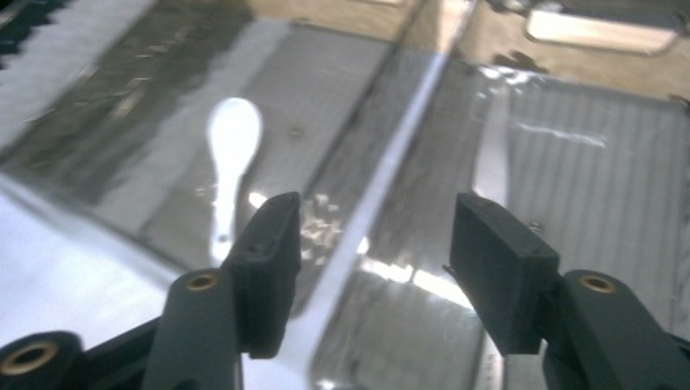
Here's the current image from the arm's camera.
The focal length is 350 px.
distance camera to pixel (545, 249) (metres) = 0.072
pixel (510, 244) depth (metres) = 0.074
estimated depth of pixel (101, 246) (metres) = 0.277
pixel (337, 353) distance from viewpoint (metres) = 0.210
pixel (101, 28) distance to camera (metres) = 0.385
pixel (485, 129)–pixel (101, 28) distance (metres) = 0.414
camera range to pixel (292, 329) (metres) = 0.221
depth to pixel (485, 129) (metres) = 0.260
